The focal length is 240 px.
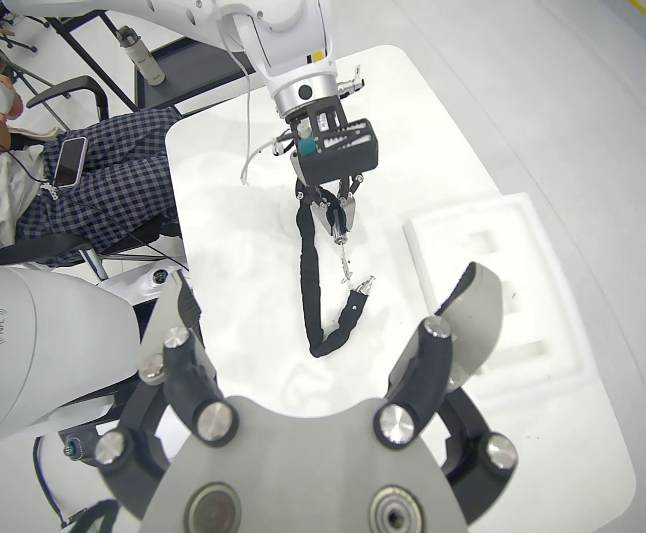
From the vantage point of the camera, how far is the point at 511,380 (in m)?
0.328

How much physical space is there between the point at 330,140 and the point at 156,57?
129.5 centimetres

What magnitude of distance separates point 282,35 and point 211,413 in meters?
0.301

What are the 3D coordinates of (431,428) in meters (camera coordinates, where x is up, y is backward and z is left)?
(-0.266, -0.354, -0.181)

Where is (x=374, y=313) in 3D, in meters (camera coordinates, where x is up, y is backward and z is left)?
(-0.099, -0.409, -0.102)

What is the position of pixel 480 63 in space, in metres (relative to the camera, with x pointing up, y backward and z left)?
(1.092, -1.258, -0.943)

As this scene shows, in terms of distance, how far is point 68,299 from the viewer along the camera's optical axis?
1.039 feet

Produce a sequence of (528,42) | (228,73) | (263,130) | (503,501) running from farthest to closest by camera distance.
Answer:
(528,42) → (228,73) → (263,130) → (503,501)

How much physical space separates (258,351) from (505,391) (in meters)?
0.388

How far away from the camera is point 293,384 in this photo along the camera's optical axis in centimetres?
39.5

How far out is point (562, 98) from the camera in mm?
1139

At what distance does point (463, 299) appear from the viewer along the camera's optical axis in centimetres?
8.4

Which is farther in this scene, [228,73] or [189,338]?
[228,73]

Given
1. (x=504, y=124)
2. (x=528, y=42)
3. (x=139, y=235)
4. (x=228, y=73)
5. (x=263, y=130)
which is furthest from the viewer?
(x=528, y=42)

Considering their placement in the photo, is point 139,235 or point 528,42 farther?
point 528,42

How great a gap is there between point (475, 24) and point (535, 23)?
1.325ft

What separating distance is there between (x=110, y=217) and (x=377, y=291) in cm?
68.9

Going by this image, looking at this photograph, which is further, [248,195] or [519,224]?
[248,195]

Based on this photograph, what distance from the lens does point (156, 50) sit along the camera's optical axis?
3.177ft

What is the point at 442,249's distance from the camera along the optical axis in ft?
1.275

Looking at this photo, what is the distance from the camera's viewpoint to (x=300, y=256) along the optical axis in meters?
0.434

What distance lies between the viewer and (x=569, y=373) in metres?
0.323

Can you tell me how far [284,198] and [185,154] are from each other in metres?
0.267
